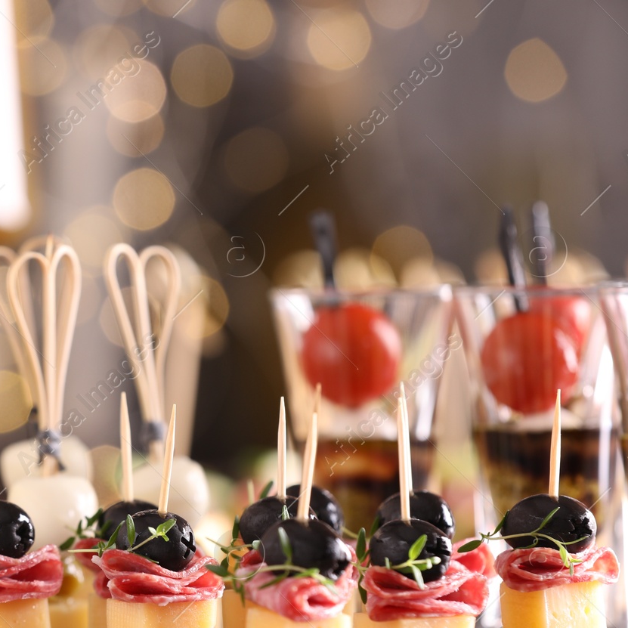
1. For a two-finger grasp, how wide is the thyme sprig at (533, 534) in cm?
0.8 centimetres.
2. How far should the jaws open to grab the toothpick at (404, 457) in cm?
0.2 centimetres.
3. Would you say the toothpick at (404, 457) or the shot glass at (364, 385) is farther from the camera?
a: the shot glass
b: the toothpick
a: the shot glass
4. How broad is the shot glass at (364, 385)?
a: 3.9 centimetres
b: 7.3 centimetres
a: 3.9 centimetres
